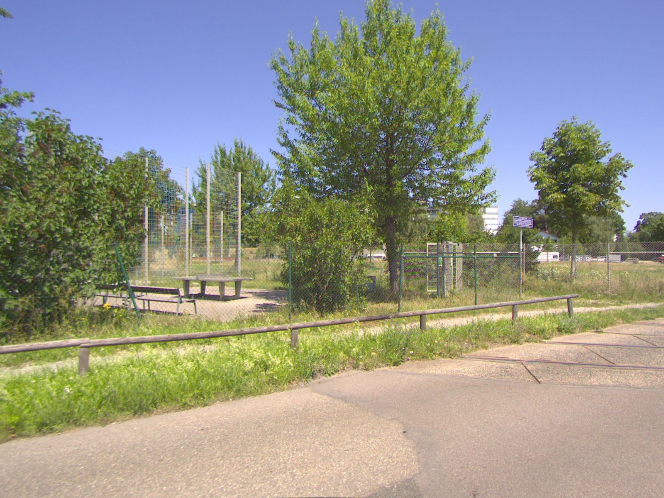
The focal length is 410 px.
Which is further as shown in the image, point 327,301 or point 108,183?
point 327,301

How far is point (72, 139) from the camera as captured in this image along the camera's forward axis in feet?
24.0

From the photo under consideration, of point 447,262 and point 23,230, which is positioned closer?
point 23,230

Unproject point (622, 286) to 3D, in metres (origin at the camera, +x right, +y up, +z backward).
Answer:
(10.81, -1.37, -15.48)

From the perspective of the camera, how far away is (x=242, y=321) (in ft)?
27.9

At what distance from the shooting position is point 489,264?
1837 centimetres

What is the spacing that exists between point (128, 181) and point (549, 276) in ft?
53.2

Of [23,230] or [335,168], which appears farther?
[335,168]

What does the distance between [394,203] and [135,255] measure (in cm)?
970

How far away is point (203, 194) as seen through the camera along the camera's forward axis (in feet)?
85.8

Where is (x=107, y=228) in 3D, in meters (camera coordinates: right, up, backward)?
(-4.21, 0.37, -7.57)

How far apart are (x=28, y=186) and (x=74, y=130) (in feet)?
6.28

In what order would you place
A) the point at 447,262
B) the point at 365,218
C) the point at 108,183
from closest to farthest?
1. the point at 108,183
2. the point at 365,218
3. the point at 447,262

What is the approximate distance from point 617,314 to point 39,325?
1211cm

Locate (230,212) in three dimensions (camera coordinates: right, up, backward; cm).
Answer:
(-664, 227, -2661)

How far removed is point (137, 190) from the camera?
8487 millimetres

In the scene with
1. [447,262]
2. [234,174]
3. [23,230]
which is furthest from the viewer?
[234,174]

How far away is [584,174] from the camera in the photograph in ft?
54.9

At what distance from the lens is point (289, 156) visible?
13.4 meters

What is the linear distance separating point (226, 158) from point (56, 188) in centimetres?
1990

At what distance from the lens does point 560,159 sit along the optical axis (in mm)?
17786

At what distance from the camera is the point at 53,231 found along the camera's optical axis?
774cm

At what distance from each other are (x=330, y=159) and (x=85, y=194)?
7089mm
